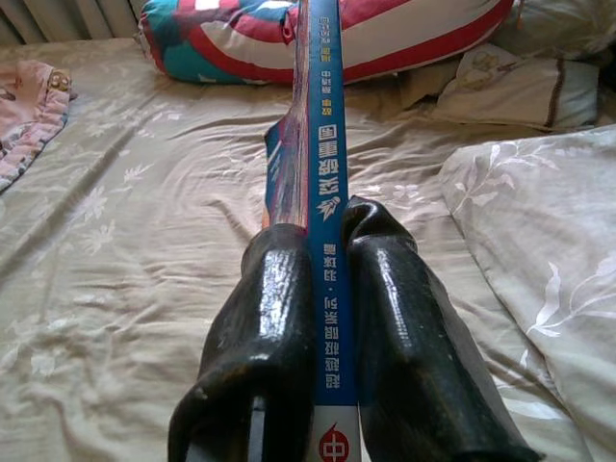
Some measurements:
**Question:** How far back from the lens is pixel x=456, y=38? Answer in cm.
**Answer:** 71.4cm

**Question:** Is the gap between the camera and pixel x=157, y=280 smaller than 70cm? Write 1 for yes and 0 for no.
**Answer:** 1

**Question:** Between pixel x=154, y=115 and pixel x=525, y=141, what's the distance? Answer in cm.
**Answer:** 78.3cm

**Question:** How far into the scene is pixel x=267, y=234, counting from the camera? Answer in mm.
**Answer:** 83mm

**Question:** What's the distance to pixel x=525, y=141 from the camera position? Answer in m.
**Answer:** 0.539m

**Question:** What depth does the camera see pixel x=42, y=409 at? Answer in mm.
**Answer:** 415mm

